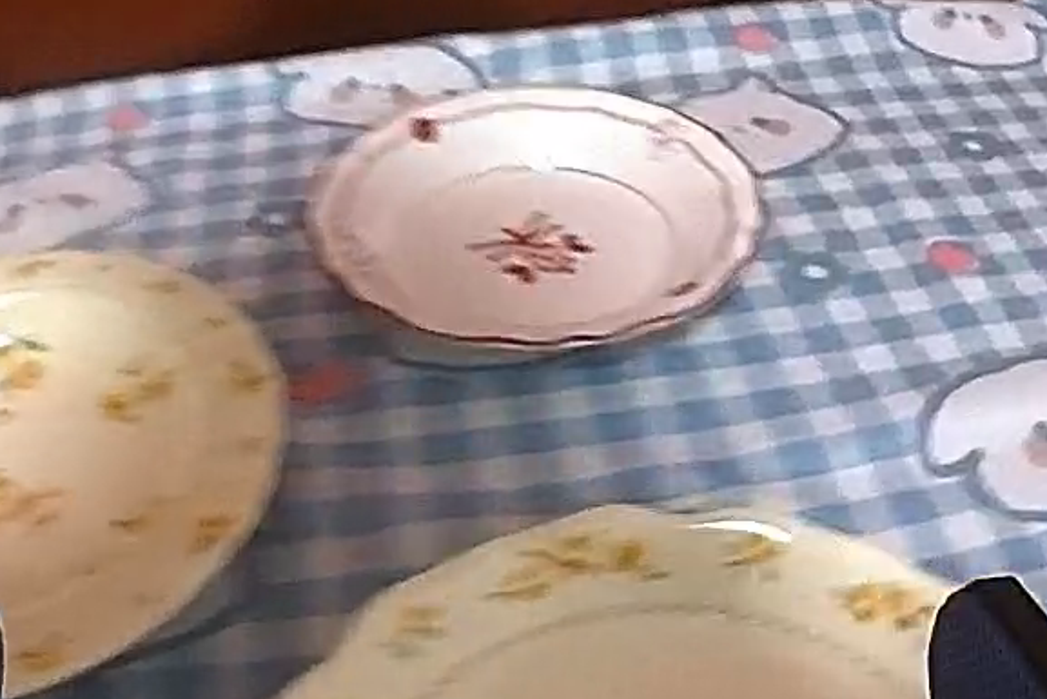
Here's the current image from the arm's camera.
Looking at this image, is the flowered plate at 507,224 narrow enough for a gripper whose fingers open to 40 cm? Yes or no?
Yes
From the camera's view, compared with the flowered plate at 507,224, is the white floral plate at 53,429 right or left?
Left
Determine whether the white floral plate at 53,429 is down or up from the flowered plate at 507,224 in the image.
Down
